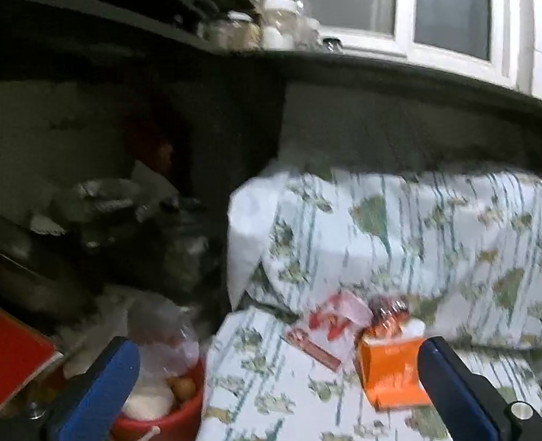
checking depth order, the spot at column 368, row 118 or the spot at column 503, row 194 nearer the camera?
=> the spot at column 503, row 194
checking depth order, the spot at column 242, row 5 or the spot at column 407, row 408 nearer the camera?
=> the spot at column 407, row 408
Depth estimate for the spot at column 337, row 312, please.
=> 50.9 cm
How far from the camera would you say the spot at column 196, row 376 is?
=> 54.6 cm
How much distance separates the camera from the spot at column 294, row 217?
=> 53.9 cm
How far is the spot at column 337, row 312 to the spot at column 294, row 217?
=> 16.8 cm
